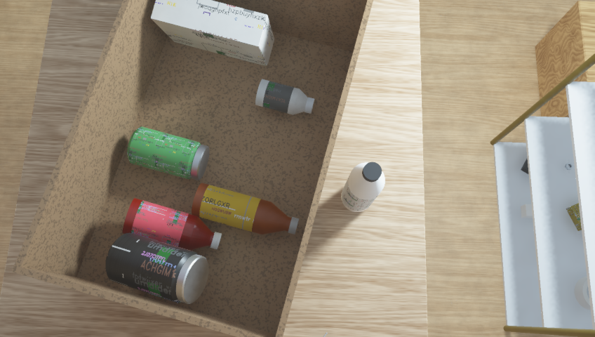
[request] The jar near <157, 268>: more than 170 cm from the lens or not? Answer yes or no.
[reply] No.
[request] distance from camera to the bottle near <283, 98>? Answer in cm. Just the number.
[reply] 104
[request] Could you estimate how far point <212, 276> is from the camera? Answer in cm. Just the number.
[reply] 99
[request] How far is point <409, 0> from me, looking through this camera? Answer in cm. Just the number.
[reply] 116
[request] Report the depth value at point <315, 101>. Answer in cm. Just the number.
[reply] 109
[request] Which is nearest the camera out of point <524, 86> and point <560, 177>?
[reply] point <560, 177>
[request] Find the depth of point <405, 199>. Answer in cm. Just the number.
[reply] 104
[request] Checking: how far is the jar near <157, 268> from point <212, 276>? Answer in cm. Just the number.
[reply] 16
